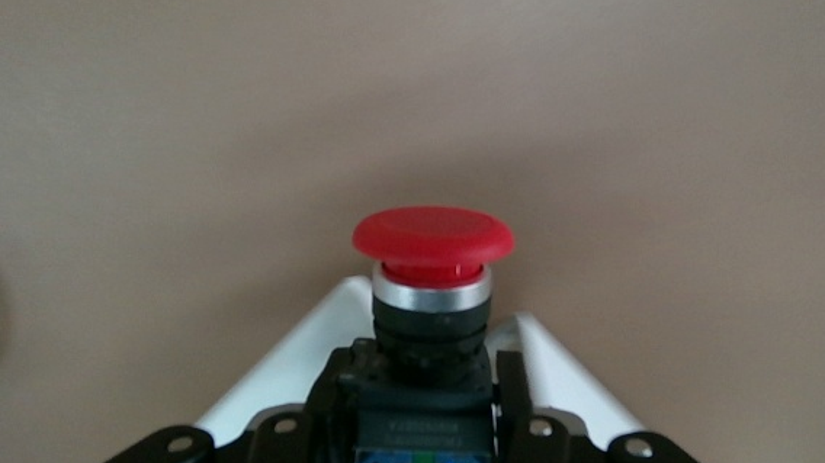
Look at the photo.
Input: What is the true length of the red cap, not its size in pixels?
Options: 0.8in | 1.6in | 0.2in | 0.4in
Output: 1.6in
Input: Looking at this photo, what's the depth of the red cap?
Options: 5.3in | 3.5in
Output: 5.3in
